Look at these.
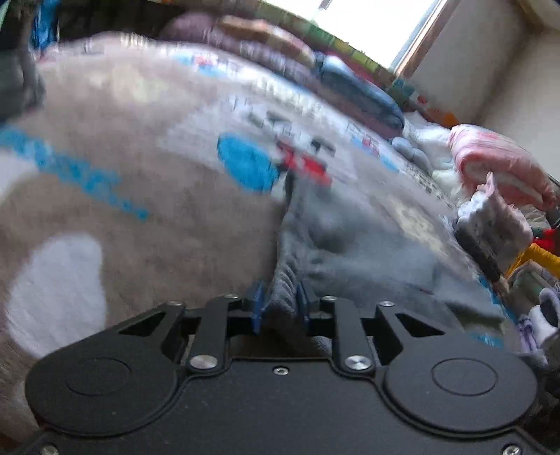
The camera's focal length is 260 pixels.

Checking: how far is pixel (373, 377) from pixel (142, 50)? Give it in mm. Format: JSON {"answer_mm": 666}
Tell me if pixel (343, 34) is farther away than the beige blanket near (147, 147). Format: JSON {"answer": true}
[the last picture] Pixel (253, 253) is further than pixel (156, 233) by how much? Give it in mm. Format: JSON {"answer_mm": 41}
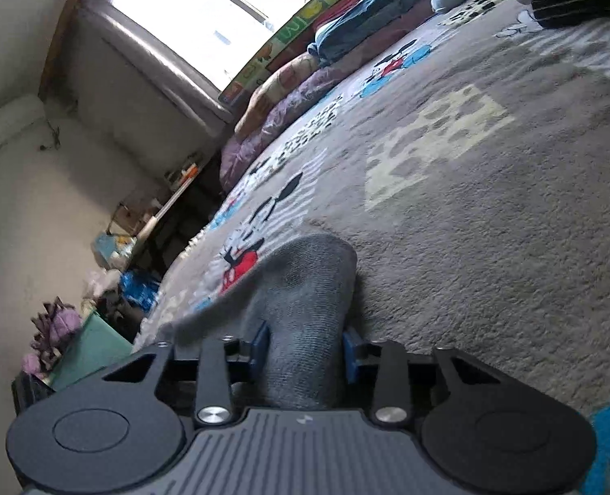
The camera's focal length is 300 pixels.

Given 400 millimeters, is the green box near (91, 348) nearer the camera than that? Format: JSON {"answer": false}
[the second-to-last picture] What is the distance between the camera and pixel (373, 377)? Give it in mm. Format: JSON {"answer_mm": 55}
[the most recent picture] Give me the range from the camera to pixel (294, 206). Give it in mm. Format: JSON {"answer_mm": 361}
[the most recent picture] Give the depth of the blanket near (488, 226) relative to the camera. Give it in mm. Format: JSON {"answer_mm": 123}
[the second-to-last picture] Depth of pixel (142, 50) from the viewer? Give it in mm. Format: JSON {"answer_mm": 431}
